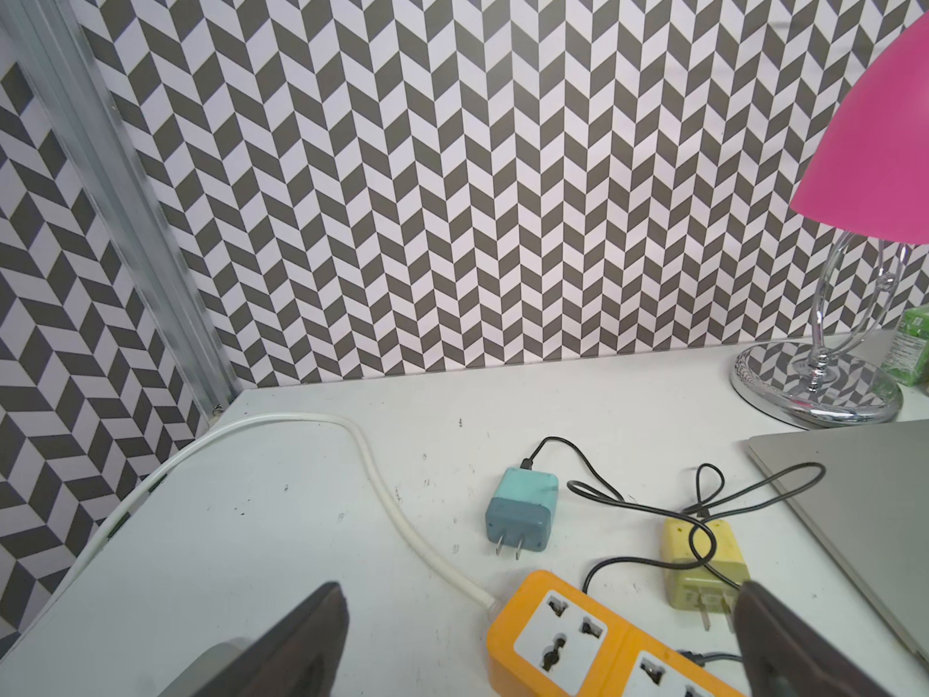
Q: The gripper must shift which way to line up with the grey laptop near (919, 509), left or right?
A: Right.
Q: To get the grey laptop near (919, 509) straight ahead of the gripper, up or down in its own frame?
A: Down.
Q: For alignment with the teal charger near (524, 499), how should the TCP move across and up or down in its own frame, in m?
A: 0.010 m to the right; 0.101 m down.
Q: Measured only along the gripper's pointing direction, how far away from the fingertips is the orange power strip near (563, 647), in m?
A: Around 0.040 m.
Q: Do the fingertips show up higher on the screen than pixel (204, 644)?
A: Yes.
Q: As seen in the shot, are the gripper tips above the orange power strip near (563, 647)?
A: Yes.
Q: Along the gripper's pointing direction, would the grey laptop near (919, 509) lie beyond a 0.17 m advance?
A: No.
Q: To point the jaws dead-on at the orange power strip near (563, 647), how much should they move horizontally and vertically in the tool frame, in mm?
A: 23 mm to the right; 96 mm down.
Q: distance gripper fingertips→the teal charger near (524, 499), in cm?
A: Around 16.3 cm.
